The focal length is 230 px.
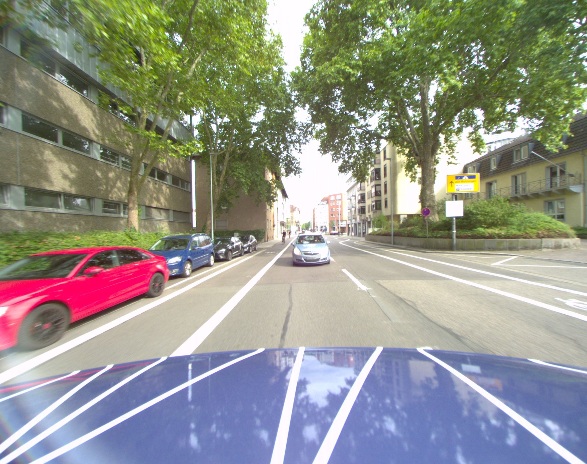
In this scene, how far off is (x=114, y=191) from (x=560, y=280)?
80.1 feet

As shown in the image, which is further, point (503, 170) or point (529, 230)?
point (503, 170)

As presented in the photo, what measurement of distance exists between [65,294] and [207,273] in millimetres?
6457

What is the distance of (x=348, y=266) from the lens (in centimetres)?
1042

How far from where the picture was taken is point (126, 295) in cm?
521

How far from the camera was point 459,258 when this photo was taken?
13.0 m

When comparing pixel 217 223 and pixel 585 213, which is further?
pixel 217 223

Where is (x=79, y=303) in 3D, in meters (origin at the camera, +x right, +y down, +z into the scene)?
(-3.70, 1.23, 4.14)

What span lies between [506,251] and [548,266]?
3826mm

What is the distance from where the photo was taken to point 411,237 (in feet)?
63.1

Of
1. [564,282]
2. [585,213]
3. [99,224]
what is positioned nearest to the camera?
[564,282]

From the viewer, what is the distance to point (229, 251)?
1369 cm

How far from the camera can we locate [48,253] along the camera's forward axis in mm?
8069

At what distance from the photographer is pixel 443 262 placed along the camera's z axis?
1175 cm

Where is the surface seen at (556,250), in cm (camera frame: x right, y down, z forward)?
(1458, 102, 1210)

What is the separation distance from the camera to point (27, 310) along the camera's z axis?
342 cm

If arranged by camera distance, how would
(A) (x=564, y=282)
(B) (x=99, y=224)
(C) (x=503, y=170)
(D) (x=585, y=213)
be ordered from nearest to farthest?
(A) (x=564, y=282) < (B) (x=99, y=224) < (D) (x=585, y=213) < (C) (x=503, y=170)

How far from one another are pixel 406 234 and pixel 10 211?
2513 cm

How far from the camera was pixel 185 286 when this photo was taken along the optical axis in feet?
25.9

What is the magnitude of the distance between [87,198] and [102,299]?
1506 cm

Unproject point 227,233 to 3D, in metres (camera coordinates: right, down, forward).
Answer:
(-8.10, 0.17, 28.68)

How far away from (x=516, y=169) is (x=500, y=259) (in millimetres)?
19068

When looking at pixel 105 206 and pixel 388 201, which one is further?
pixel 388 201
